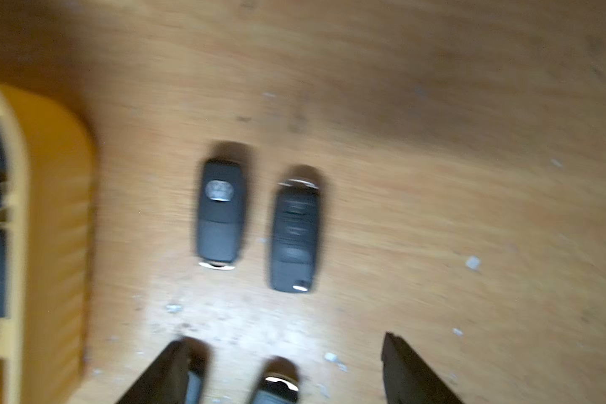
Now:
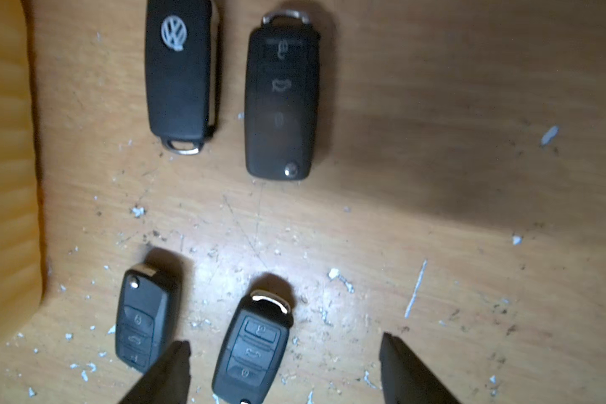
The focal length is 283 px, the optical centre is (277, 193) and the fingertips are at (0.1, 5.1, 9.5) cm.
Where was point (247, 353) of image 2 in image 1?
out of view
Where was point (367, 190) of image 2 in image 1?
[355, 295]
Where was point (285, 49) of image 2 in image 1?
[299, 207]
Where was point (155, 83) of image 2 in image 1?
[203, 222]
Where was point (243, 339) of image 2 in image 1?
out of view
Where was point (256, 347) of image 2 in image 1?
out of view
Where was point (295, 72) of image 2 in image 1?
[305, 222]
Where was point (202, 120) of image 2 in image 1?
[235, 248]
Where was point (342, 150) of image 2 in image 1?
[335, 266]
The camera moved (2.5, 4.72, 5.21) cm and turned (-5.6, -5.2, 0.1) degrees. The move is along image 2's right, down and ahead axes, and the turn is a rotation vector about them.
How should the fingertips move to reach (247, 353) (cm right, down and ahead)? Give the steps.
Match in image 1: out of view, so can't triangulate
Depth by eye ≈ 15.2 cm
Right of the camera ≈ -1.6 cm
Down from the camera ≈ 8.1 cm
From the fingertips = (right, down, depth) - fingertips = (-1.6, 8.1, 15.2) - (0.1, 5.1, 9.5) = (-1.7, 3.0, 5.7) cm
Between the fingers? no
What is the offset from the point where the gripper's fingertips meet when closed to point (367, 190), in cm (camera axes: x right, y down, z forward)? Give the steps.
Match in image 1: (355, 295)
Lens distortion: small, but non-square pixels can throw off triangulation
Depth by eye ≈ 13.9 cm
Right of the camera = (x - centre x) · depth / focal length = (367 - 277) · 13.9 / 283 = 4.4 cm
Down from the camera = (y - centre y) · depth / focal length = (190 - 193) · 13.9 / 283 = -0.1 cm
From the fingertips = (right, down, depth) - fingertips = (4.4, -0.1, 13.9) - (0.1, 5.1, 9.5) = (4.3, -5.2, 4.4) cm
Between the fingers? no
